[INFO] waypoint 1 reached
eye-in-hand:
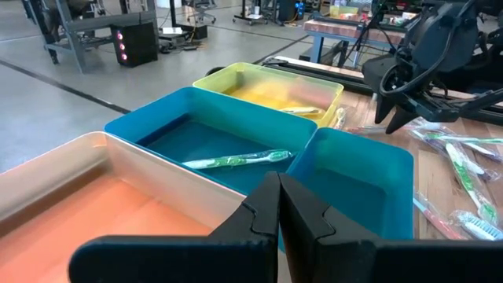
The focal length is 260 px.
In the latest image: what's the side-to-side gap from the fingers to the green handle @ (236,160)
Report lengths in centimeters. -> Left: 3.6 cm
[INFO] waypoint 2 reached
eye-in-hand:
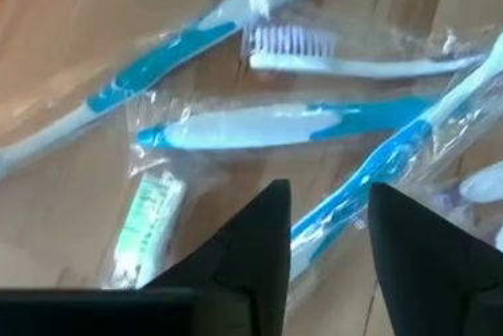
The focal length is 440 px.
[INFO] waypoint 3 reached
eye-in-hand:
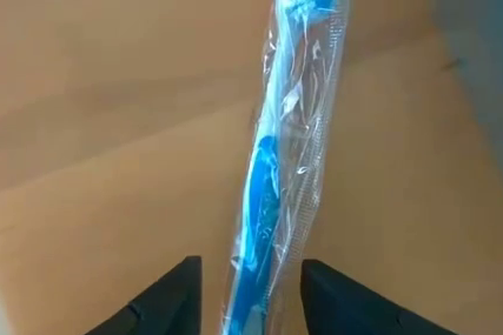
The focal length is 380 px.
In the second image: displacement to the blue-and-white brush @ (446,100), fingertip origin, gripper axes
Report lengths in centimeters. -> Right: 5.0 cm / up: 1.0 cm / forward: 6.4 cm
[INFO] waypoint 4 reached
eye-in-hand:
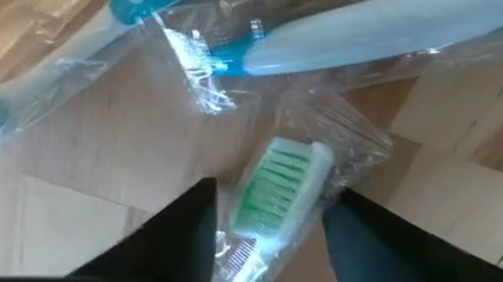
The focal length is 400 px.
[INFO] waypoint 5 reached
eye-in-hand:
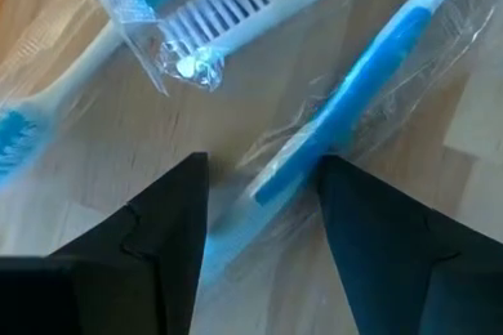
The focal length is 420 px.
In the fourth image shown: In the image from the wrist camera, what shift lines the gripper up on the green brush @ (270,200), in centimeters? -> Left: 0.2 cm / up: 0.8 cm
